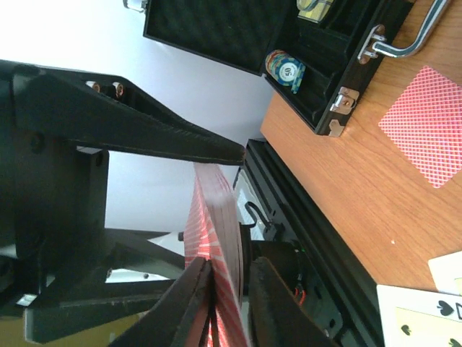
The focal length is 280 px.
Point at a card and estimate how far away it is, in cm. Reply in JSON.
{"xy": [445, 267], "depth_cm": 19.9}
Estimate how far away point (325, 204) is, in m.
0.33
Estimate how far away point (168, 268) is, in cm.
14.3
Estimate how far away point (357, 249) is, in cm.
27.9
